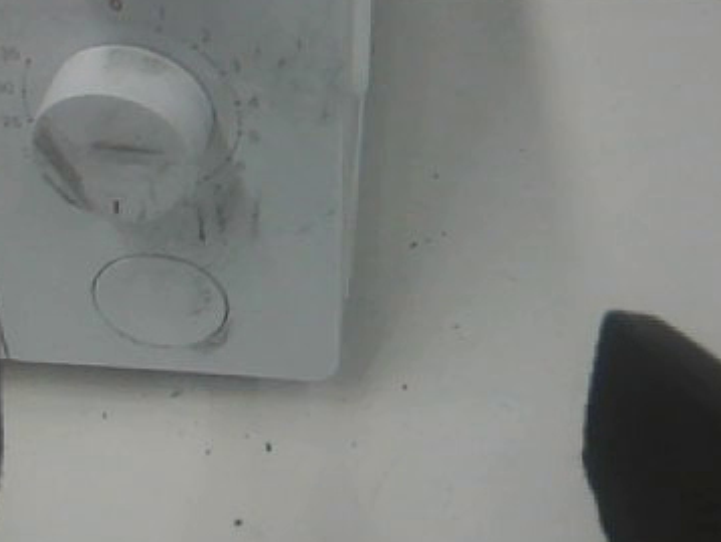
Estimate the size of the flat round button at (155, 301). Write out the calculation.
Physical size ≈ 3.6 cm
Opposite edges: (93, 301), (226, 301)
Size in pixels = 226 - 93 = 133 px
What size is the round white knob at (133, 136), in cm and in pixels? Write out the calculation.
Physical size ≈ 3.5 cm
Opposite edges: (45, 97), (202, 167)
Size in pixels = sqrt((202 - 45)^2 + (167 - 97)^2) = 172 px
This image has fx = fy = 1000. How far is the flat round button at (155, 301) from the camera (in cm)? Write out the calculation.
Distance from the camera = focal length * physical size / size in pixels = 1000 * 3.6 / 133 = 27.1 cm
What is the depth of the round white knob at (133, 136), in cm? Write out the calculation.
Distance from the camera = focal length * physical size / size in pixels = 1000 * 3.5 / 172 = 20.3 cm
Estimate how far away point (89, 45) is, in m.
0.215
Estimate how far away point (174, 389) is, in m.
0.298
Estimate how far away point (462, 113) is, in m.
0.407
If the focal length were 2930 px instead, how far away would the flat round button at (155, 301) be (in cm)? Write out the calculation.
Distance from the camera = focal length * physical size / size in pixels = 2930 * 3.6 / 133 = 79.3 cm
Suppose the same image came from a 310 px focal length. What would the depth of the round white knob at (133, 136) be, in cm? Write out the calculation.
Distance from the camera = focal length * physical size / size in pixels = 310 * 3.5 / 172 = 6.3 cm
